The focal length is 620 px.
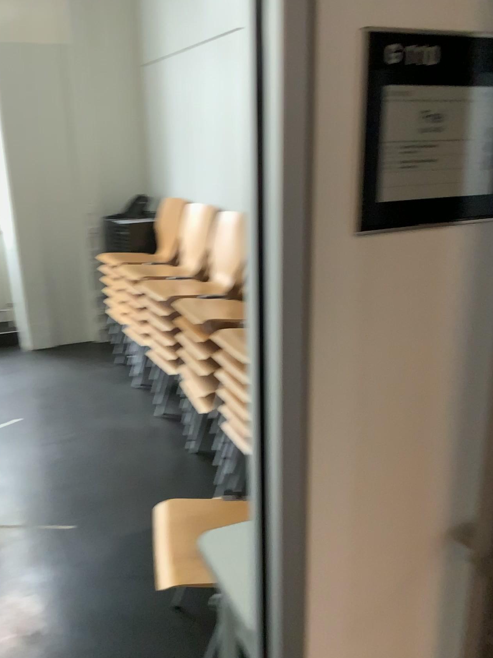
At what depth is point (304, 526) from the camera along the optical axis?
0.81m

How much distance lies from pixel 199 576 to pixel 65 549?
0.92 metres

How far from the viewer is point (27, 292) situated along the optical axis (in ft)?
6.95

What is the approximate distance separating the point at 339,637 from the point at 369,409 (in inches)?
13.6

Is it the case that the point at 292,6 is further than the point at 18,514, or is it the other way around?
the point at 18,514

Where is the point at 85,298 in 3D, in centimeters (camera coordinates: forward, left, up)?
(232, 60, 11)

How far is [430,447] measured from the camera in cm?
84

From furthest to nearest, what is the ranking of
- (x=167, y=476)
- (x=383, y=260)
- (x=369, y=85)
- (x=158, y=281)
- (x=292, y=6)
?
(x=167, y=476) > (x=158, y=281) > (x=383, y=260) > (x=369, y=85) > (x=292, y=6)

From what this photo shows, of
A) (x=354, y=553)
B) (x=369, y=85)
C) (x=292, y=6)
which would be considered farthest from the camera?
(x=354, y=553)

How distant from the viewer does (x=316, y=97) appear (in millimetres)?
655

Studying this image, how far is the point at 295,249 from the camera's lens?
2.26ft

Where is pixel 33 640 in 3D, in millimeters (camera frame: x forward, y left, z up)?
(2097, 724, -1056)

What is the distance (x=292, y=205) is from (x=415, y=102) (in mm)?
183

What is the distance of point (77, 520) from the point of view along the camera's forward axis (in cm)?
273

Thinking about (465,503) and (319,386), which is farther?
(465,503)

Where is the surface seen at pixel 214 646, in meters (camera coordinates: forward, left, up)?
(2.04, 0.11, -1.04)

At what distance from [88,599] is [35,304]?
1101 mm

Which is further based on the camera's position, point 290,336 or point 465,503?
point 465,503

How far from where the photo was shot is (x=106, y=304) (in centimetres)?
232

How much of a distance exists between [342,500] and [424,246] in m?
0.35

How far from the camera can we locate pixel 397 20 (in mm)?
676

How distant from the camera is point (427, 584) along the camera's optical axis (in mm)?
919

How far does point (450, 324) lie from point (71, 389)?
176 centimetres
